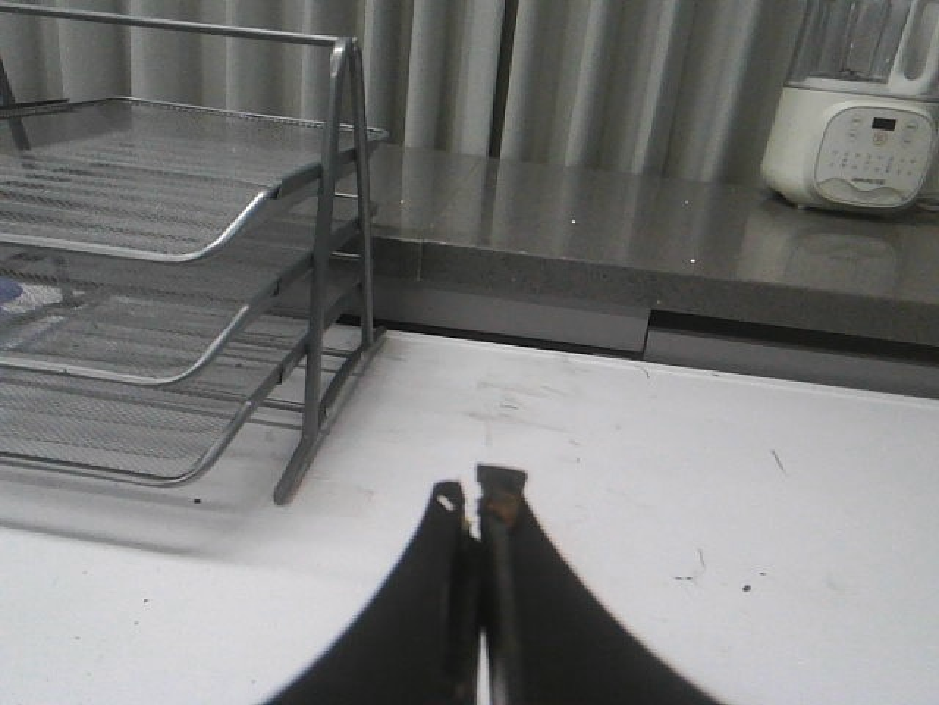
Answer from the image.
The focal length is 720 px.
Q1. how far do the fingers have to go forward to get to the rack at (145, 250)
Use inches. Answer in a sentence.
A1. In the pointing direction, the distance still to close between the jaws and the rack at (145, 250) is 10.2 inches.

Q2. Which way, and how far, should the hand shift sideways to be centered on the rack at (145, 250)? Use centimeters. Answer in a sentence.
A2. For the fingers to line up with the rack at (145, 250), the hand should shift 16.5 centimeters left.

